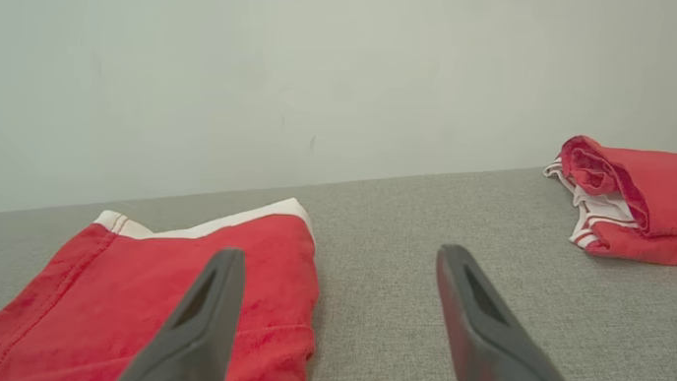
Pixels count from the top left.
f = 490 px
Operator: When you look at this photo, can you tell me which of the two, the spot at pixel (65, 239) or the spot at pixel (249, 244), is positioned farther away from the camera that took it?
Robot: the spot at pixel (65, 239)
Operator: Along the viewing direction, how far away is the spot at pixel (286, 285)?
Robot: 0.256 metres
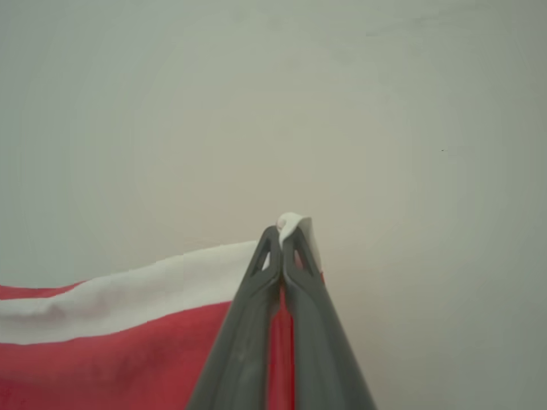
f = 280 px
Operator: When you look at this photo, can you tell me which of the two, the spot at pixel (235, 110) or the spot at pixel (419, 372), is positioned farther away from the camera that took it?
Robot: the spot at pixel (235, 110)
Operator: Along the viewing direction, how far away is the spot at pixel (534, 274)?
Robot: 0.201 metres
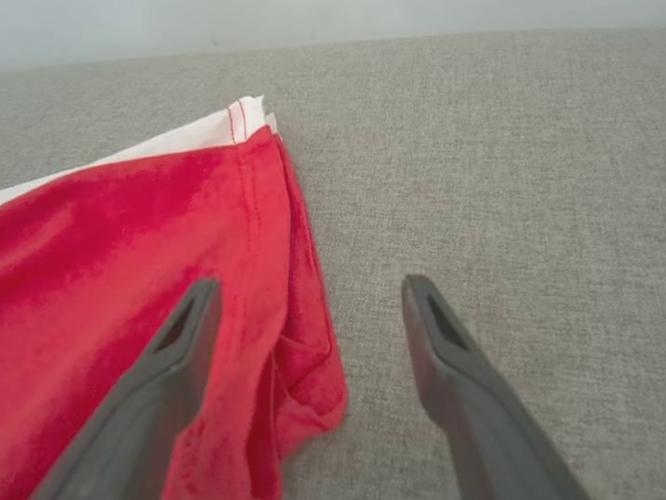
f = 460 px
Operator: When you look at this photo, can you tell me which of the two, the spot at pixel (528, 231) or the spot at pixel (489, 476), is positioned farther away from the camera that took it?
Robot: the spot at pixel (528, 231)
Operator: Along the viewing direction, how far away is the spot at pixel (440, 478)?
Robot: 0.114 metres
